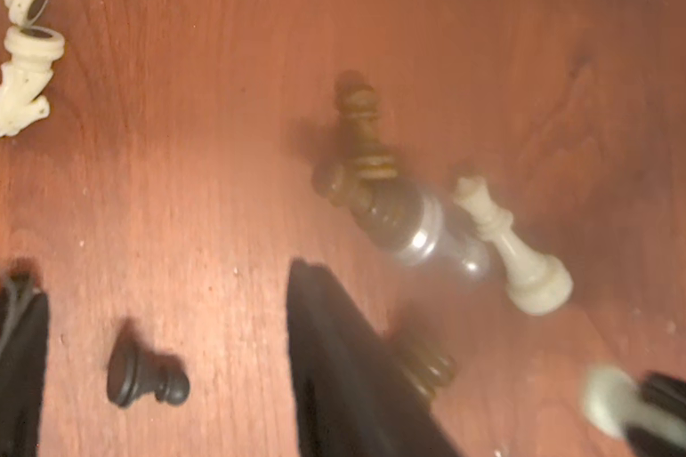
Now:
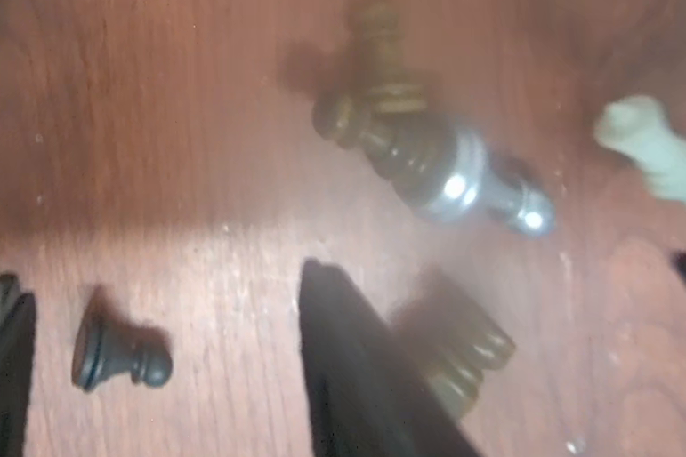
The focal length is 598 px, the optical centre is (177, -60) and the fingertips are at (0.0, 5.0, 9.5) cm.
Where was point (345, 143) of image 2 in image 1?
[336, 202]
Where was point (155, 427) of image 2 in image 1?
[170, 442]
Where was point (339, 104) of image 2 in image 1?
[334, 170]
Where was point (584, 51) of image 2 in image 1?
[510, 133]
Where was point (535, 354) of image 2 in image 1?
[472, 375]
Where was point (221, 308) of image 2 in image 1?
[229, 338]
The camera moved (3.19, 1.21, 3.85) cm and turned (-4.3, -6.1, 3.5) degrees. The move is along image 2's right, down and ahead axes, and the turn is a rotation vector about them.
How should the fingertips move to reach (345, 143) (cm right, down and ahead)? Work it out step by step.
Same point in image 1: (336, 202)
Lens distortion: small
Without the rotation = (336, 202) rotated by (4.3, 6.1, -3.5) degrees = (415, 146)
Parallax in x = 415 - 345 = 70 px
Pixels from centre = 415 - 177 = 238 px
Depth = (focal length · move right - pixels from centre · move ahead) / parallax = (598 · 3.19 - 238 · 3.85) / 70 = (1907.62 - 916.3) / 70 = 991.32 / 70 = 14.2 cm
Right of the camera ≈ 4.0 cm
Down from the camera ≈ 4.5 cm
From the fingertips = (right, down, depth) - fingertips = (4.0, 4.5, 14.2) - (0.0, 5.0, 9.5) = (4.0, -0.5, 4.7) cm
Would closing now pinch that exact spot? no
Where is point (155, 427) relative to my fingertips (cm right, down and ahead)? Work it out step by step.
Same point in image 1: (170, 442)
Lens distortion: small
Without the rotation = (170, 442) rotated by (4.3, 6.1, -3.5) degrees = (260, 371)
Parallax in x = 260 - 155 = 105 px
Pixels from centre = 260 - 177 = 83 px
Depth = (focal length · move right - pixels from centre · move ahead) / parallax = (598 · 3.19 - 83 · 3.85) / 105 = (1907.62 - 319.55) / 105 = 1588.07 / 105 = 15.1 cm
Right of the camera ≈ -0.6 cm
Down from the camera ≈ 11.5 cm
From the fingertips = (right, down, depth) - fingertips = (-0.6, 11.5, 15.1) - (0.0, 5.0, 9.5) = (-0.6, 6.5, 5.6) cm
Would closing now pinch that exact spot? no
